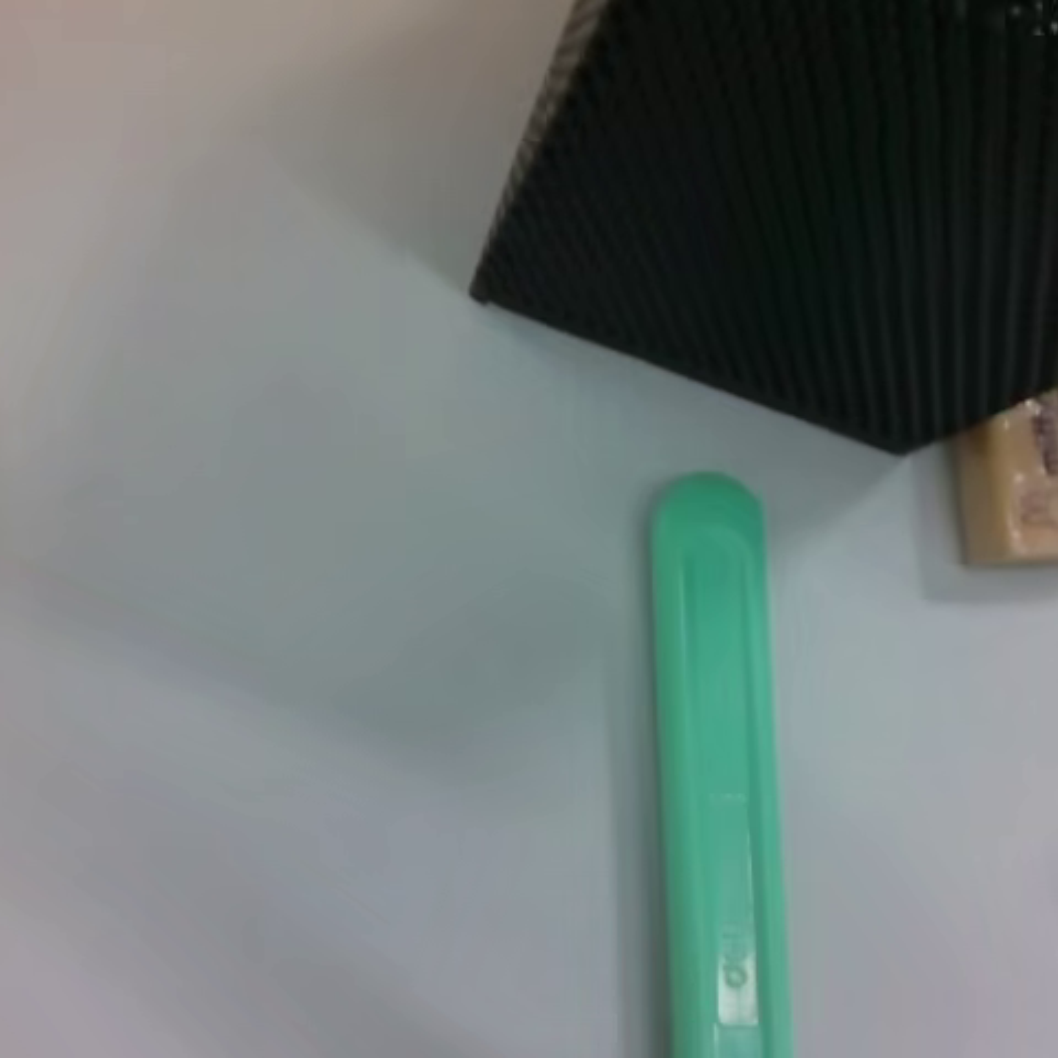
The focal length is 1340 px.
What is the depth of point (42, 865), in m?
0.18
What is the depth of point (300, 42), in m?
0.21
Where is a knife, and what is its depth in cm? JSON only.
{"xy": [717, 748], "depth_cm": 19.3}
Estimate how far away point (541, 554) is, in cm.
20.1
